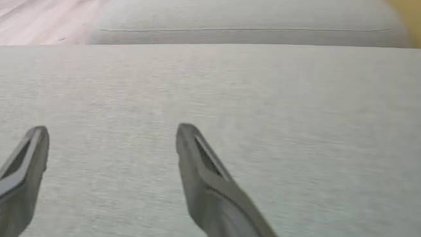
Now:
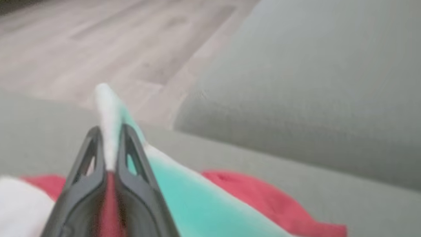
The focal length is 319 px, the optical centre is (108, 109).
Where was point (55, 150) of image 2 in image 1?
out of view
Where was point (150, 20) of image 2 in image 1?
[61, 2]
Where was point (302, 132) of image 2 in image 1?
[165, 35]
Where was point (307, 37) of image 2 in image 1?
out of view
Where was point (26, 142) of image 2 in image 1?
out of view
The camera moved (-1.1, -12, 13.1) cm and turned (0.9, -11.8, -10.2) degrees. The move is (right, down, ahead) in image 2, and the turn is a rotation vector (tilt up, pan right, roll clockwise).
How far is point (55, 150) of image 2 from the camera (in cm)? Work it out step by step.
Match in image 1: out of view, so can't triangulate
Depth: about 31.1 cm
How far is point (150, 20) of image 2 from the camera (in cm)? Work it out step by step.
Match in image 1: (61, 2)
Lens distortion: small
Without the rotation = (61, 2) rotated by (-0.9, 11.8, 10.2) degrees = (146, 7)
Parallax in y = 7 - 20 = -13 px
Pixels from centre = 7 - 109 = -102 px
Depth = (focal length * move down - pixels from centre * move ahead) / parallax = (319 * (-12) - (-102) * 13.1) / (-13) = (-3828 - (-1336.2)) / (-13) = -2491.8 / (-13) = 191.7 cm
